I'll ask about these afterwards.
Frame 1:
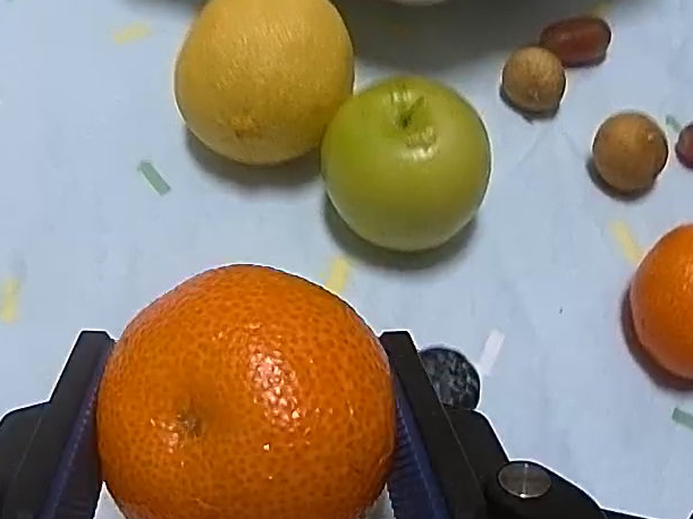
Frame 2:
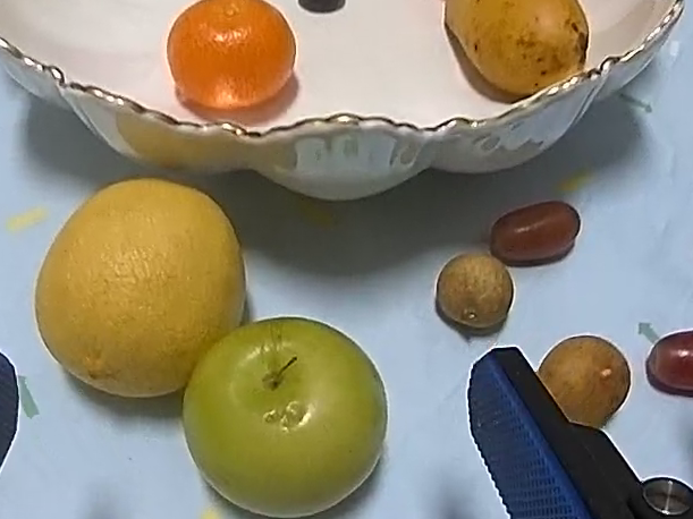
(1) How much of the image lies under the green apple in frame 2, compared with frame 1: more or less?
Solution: Less.
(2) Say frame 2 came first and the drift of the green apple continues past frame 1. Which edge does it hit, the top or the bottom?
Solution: The top.
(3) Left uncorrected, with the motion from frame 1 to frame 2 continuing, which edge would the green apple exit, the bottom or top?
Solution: Bottom.
